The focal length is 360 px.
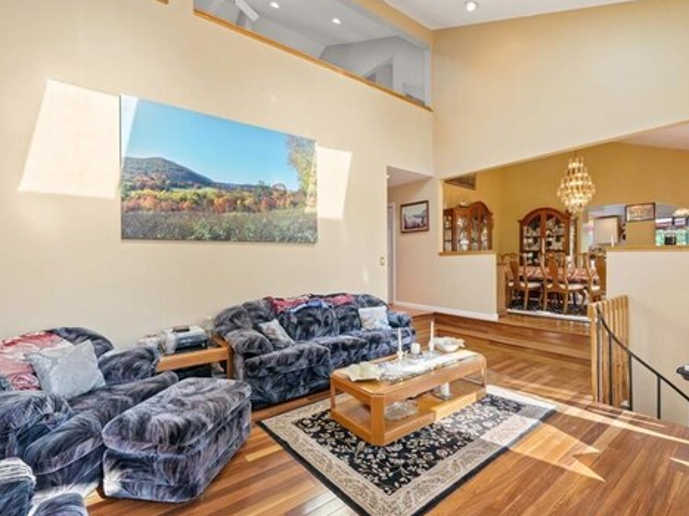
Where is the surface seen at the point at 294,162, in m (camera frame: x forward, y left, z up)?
(4.53, 0.60, 1.17)

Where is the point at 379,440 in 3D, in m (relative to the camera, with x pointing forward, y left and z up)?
(2.39, -0.25, -1.23)

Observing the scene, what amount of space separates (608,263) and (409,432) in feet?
10.9

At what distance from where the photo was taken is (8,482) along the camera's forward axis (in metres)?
1.27

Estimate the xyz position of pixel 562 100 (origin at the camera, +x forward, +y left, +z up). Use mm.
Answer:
(4523, -2850, 2034)

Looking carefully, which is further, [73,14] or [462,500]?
[73,14]

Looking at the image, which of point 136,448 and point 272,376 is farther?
point 272,376

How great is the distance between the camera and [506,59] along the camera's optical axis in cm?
513

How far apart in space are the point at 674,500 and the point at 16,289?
4649 millimetres

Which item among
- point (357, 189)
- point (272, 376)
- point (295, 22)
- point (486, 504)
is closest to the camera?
point (486, 504)

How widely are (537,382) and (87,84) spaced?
5119mm

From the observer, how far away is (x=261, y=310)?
12.9 feet

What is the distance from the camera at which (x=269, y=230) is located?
434 cm

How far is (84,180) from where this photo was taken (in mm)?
3320

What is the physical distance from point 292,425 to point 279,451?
1.17 feet

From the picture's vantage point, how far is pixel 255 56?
431 centimetres

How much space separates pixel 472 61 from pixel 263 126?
354 centimetres

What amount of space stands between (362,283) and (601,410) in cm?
317

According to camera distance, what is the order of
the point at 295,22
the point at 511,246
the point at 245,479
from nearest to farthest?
the point at 245,479 → the point at 295,22 → the point at 511,246

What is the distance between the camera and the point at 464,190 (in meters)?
7.29

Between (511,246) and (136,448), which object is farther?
(511,246)

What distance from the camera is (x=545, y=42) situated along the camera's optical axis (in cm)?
467

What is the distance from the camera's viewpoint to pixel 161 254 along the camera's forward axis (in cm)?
368
